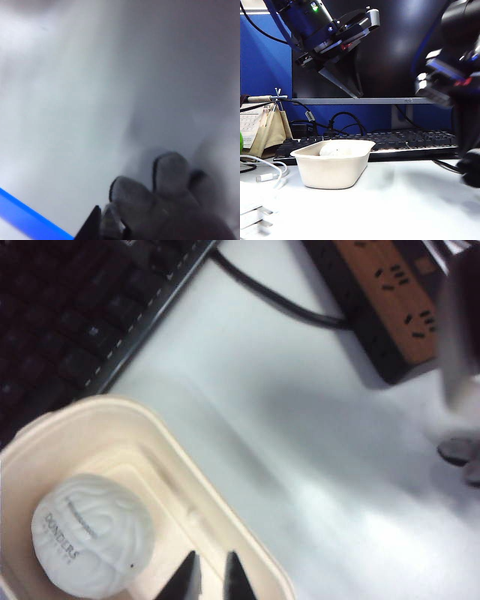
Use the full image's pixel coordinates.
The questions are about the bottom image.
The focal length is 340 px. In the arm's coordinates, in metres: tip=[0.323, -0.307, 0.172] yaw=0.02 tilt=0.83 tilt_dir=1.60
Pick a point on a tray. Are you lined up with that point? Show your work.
Tray: pixel (247, 555)
Where the gripper would land, going straight down: (228, 544)
Gap right in the picture ~ 0.011 m
Gap up in the picture ~ -0.005 m
Picture right, in the arm's axes = (cos(yaw), sin(yaw)) = (cos(0.02), sin(0.02)) = (1.000, 0.020)
Picture up, in the arm's axes = (-sin(yaw), cos(yaw)) = (-0.020, 1.000)
Move = gap right * picture right + gap up * picture up = 0.011 * (1.000, 0.020) + (-0.005) * (-0.020, 1.000) = (0.011, -0.005) m
Target = tip + move = (0.323, -0.307) + (0.011, -0.005) = (0.334, -0.312) m
Length of the move = sqrt(0.011**2 + (-0.005)**2) = 0.012 m
Lined up (within 0.02 m)? 0.012 < 0.02, so yes
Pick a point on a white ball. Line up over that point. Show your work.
White ball: pixel (91, 543)
Where the gripper would land, going straight down: (228, 544)
Gap right in the picture ~ -0.069 m
Gap up in the picture ~ 0.000 m
Picture right, in the arm's axes = (cos(yaw), sin(yaw)) = (cos(0.02), sin(0.02)) = (1.000, 0.020)
Picture up, in the arm's axes = (-sin(yaw), cos(yaw)) = (-0.020, 1.000)
Move = gap right * picture right + gap up * picture up = -0.069 * (1.000, 0.020) + 0.000 * (-0.020, 1.000) = (-0.069, -0.001) m
Target = tip + move = (0.323, -0.307) + (-0.069, -0.001) = (0.254, -0.308) m
Length of the move = sqrt((-0.069)**2 + (-0.001)**2) = 0.069 m
Lined up before the move (within 0.02 m)? 0.069 >= 0.02, so no
